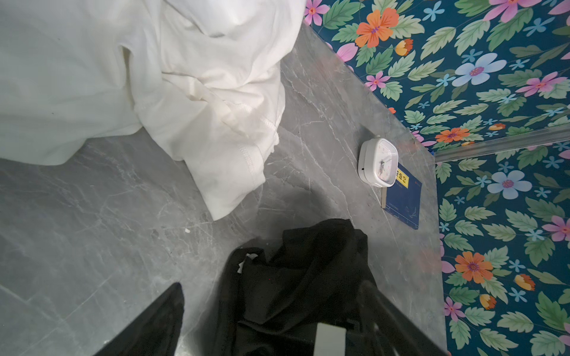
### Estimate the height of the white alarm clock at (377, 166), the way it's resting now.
44mm

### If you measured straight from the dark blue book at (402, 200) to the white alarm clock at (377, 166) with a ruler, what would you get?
171mm

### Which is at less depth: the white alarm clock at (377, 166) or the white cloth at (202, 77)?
the white cloth

